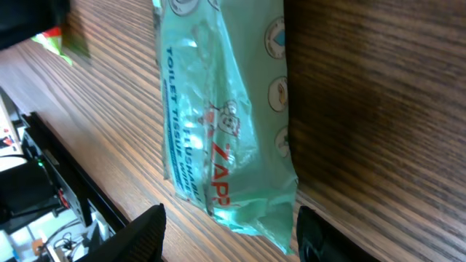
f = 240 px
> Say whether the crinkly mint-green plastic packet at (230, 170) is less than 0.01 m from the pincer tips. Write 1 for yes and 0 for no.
0
